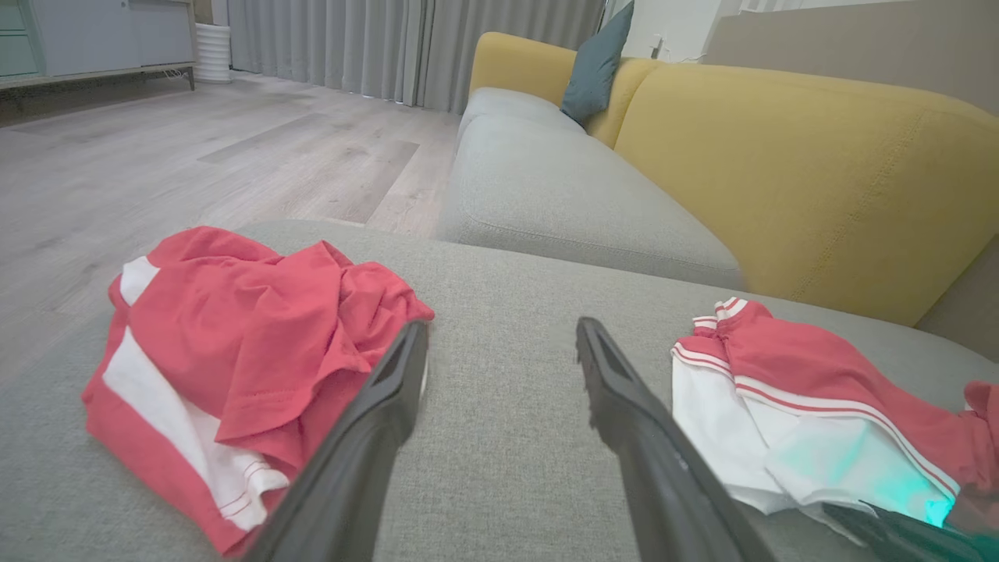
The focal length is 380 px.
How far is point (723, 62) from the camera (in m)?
1.438
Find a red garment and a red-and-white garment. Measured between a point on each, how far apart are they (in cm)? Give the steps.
Red garment: at (254, 330), depth ≈ 19.2 cm
Red-and-white garment: at (809, 434), depth ≈ 25.1 cm
Gap across the image ≈ 34.4 cm
Depth gap = 25.1 - 19.2 = 5.9 cm
Total distance = sqrt(gap across the image^2 + depth gap^2) = sqrt(34.4^2 + 5.9^2) = 34.9 cm
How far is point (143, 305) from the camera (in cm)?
22.0
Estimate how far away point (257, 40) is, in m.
3.042
